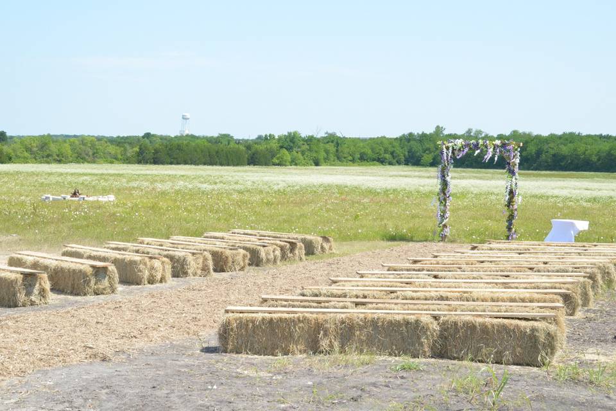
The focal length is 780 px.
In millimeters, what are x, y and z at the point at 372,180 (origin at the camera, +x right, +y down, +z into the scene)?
(5770, -2268, 69438)

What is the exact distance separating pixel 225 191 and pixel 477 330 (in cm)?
3996

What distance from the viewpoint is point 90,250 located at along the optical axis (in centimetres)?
1744

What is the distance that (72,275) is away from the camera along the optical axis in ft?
47.3

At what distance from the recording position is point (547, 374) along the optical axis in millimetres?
8203

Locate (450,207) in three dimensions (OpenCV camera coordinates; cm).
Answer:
(702, 8, 3816)

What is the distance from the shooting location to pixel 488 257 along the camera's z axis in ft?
53.4

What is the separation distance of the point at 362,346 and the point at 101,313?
499 cm

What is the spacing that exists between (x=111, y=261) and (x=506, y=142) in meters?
13.5

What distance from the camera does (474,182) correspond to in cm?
6775

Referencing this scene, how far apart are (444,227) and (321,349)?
16825mm

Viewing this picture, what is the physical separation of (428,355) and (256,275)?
844 cm

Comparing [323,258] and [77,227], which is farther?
[77,227]

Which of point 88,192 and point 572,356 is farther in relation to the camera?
point 88,192

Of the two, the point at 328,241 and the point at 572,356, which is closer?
the point at 572,356

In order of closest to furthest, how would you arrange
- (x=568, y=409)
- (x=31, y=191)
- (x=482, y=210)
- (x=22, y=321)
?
(x=568, y=409), (x=22, y=321), (x=482, y=210), (x=31, y=191)

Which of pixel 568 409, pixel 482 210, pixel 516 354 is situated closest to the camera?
pixel 568 409

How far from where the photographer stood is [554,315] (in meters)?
9.13

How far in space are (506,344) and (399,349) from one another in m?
1.21

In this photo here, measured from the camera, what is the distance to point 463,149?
24.7 m

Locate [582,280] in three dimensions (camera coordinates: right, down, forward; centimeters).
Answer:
(445, 122, 1260)

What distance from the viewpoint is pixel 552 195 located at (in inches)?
1970

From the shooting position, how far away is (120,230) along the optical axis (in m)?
24.9
